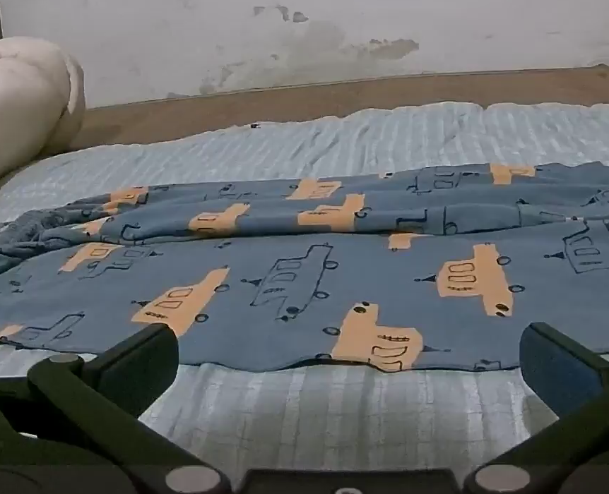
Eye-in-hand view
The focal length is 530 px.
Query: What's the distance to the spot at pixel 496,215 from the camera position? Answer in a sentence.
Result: From the lens, the spot at pixel 496,215 is about 34.8 centimetres away.
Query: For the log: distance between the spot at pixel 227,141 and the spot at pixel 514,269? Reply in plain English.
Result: Straight-line distance, the spot at pixel 227,141 to the spot at pixel 514,269: 51.2 centimetres.
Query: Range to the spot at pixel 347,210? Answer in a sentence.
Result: In camera coordinates, the spot at pixel 347,210 has a depth of 40.8 centimetres.
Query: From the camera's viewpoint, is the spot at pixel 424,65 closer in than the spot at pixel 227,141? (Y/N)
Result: N
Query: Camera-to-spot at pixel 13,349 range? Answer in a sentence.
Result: The estimated depth of the spot at pixel 13,349 from the camera is 26.9 centimetres.
